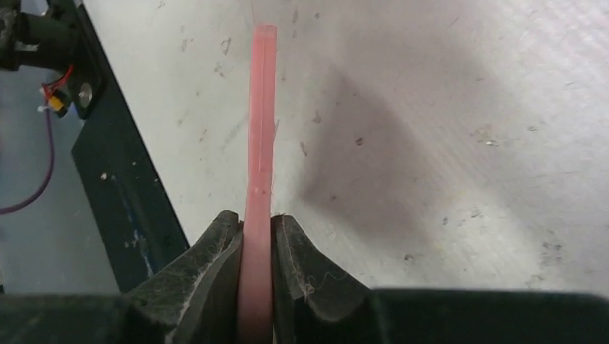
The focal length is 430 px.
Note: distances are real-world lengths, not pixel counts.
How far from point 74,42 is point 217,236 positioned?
512 mm

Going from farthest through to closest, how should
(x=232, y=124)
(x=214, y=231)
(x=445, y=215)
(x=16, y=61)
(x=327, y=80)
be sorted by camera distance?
(x=16, y=61)
(x=232, y=124)
(x=327, y=80)
(x=445, y=215)
(x=214, y=231)

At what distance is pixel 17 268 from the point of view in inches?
26.57

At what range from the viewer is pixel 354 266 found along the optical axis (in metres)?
0.28

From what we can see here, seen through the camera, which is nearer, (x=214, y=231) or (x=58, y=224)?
(x=214, y=231)

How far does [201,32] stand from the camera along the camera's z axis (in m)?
0.38

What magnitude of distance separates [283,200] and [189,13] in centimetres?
20.4

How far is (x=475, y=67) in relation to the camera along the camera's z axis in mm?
238

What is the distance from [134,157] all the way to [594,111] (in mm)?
395

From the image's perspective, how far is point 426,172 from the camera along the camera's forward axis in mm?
254

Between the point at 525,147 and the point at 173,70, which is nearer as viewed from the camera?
the point at 525,147

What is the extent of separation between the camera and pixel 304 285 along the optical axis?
8.4cm

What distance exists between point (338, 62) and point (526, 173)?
0.13 metres

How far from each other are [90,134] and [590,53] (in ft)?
1.62

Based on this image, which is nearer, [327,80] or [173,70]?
[327,80]

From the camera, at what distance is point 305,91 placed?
308mm

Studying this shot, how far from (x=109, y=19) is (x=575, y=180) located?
1.586 ft

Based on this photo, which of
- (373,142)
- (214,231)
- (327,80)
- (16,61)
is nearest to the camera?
(214,231)

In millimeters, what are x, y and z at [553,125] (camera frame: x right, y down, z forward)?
(118, -22, 217)

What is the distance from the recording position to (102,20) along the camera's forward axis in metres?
0.50

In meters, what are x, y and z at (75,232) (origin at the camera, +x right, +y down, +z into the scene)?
(-0.298, 0.079, 0.537)

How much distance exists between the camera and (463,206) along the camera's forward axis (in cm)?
24.2

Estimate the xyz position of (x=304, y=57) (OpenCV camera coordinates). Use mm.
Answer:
(0, -81, 309)
